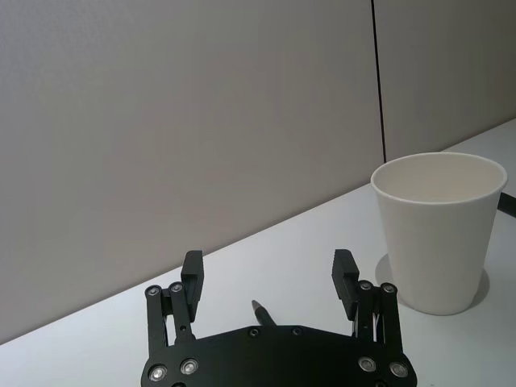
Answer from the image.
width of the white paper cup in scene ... 8 cm
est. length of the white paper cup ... 13 cm
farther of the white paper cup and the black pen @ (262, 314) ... the black pen
